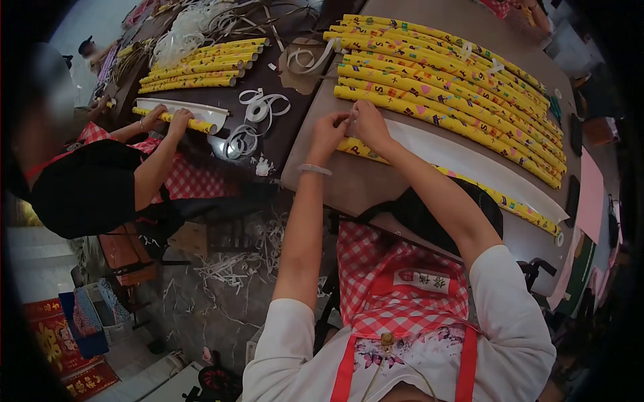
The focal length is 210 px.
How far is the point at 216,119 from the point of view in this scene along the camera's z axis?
493mm

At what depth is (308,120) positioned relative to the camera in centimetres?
44.9

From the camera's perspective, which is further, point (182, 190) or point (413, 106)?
point (182, 190)

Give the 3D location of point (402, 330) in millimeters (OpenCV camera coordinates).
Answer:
(115, 183, 235)

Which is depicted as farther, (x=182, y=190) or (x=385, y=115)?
(x=182, y=190)

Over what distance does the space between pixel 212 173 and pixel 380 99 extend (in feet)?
1.98

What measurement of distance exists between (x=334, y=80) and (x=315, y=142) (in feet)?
0.69

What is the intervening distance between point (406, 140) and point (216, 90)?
570 millimetres

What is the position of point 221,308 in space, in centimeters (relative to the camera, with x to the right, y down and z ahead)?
(-82.1, 87.1, 137.6)

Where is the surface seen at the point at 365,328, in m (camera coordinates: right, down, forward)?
(0.064, 0.187, 0.257)

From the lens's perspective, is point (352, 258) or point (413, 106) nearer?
point (413, 106)

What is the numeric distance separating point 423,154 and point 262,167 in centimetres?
36.7

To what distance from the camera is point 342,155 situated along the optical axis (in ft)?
1.44

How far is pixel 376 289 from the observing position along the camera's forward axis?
0.44 m

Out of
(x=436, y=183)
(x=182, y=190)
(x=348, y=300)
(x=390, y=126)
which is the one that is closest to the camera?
(x=436, y=183)

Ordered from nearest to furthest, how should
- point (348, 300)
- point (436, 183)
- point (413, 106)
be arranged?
point (436, 183)
point (413, 106)
point (348, 300)

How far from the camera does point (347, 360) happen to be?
0.664 ft

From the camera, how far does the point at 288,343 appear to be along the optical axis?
0.709 ft

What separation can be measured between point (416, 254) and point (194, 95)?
0.86m

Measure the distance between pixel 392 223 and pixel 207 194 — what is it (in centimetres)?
60.0

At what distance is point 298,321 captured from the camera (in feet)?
0.80

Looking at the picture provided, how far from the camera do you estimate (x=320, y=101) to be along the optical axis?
0.45 metres

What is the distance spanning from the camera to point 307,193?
1.131 feet
